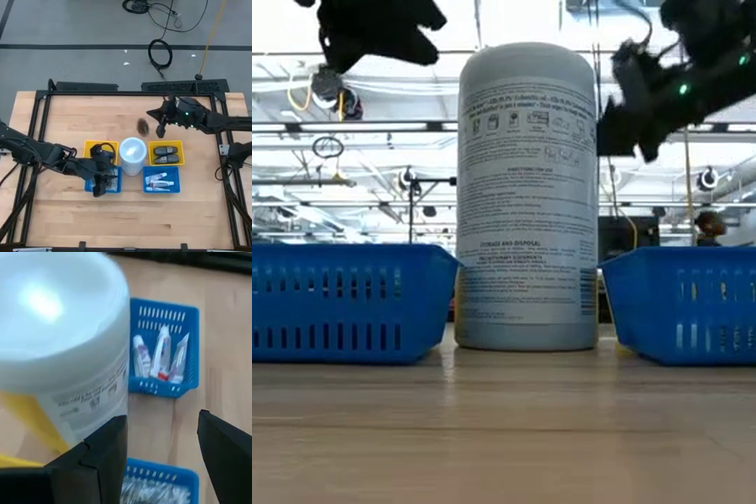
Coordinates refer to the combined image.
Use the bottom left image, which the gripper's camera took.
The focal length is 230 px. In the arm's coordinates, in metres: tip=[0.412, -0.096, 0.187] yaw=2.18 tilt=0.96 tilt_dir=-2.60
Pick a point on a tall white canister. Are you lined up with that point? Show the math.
Tall white canister: pixel (27, 322)
Where the gripper would land if lowered straight down: (135, 485)
Gap right in the picture ≈ -0.068 m
Gap up in the picture ≈ 0.040 m
Picture right, in the arm's axes = (cos(yaw), sin(yaw)) = (cos(2.18), sin(2.18)) = (-0.572, 0.820)
Picture up, in the arm's axes = (-sin(yaw), cos(yaw)) = (-0.820, -0.572)
Move = gap right * picture right + gap up * picture up = -0.068 * (-0.572, 0.820) + 0.040 * (-0.820, -0.572) = (0.006, -0.079) m
Goal = tip + move = (0.412, -0.096) + (0.006, -0.079) = (0.418, -0.175) m
Distance to move = sqrt(0.006^2 + (-0.079)^2) = 0.079 m
Lined up (within 0.02 m)? 0.079 >= 0.02, so no
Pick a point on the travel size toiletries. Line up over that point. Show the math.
Travel size toiletries: pixel (159, 356)
Where the gripper would land if lowered straight down: (135, 485)
Gap right in the picture ≈ 0.034 m
Gap up in the picture ≈ 0.181 m
Picture right, in the arm's axes = (cos(yaw), sin(yaw)) = (cos(2.18), sin(2.18)) = (-0.572, 0.820)
Picture up, in the arm's axes = (-sin(yaw), cos(yaw)) = (-0.820, -0.572)
Move = gap right * picture right + gap up * picture up = 0.034 * (-0.572, 0.820) + 0.181 * (-0.820, -0.572) = (-0.168, -0.076) m
Goal = tip + move = (0.412, -0.096) + (-0.168, -0.076) = (0.244, -0.172) m
Distance to move = sqrt((-0.168)^2 + (-0.076)^2) = 0.184 m
Lined up already (within 0.02 m)? 0.184 >= 0.02, so no
